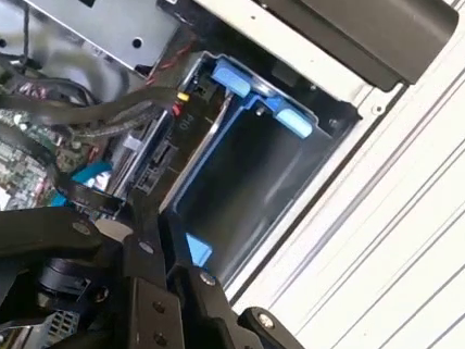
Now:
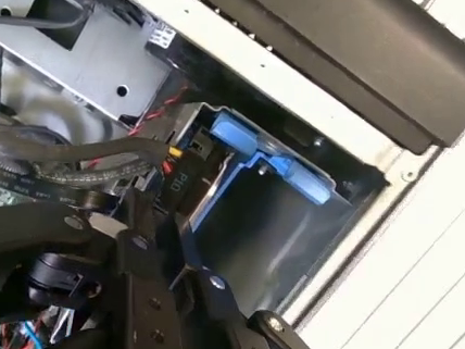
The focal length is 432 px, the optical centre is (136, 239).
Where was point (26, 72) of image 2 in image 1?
[51, 28]
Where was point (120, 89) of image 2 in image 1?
[135, 42]
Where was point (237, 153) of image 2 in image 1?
[235, 96]
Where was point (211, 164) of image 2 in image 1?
[213, 105]
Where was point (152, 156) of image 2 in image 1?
[164, 101]
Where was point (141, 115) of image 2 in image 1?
[154, 65]
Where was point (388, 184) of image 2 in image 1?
[360, 118]
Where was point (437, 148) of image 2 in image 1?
[402, 85]
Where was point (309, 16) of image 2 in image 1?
out of view
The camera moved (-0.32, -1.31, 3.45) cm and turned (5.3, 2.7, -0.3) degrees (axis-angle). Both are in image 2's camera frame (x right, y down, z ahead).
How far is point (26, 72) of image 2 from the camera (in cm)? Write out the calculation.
In image 1: (51, 28)
Lens distortion: small
Without the rotation = (51, 28) rotated by (-5.3, -2.7, 0.3) degrees = (34, 73)
Disparity in x = 34 − 26 = 8 px, too small to triangulate
Depth ≈ 28.7 cm
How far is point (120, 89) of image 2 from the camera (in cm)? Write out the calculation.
In image 1: (135, 42)
Lens distortion: small
Without the rotation = (135, 42) rotated by (-5.3, -2.7, 0.3) degrees = (116, 88)
Disparity in x = 116 − 120 = -4 px, too small to triangulate
Depth ≈ 20.5 cm
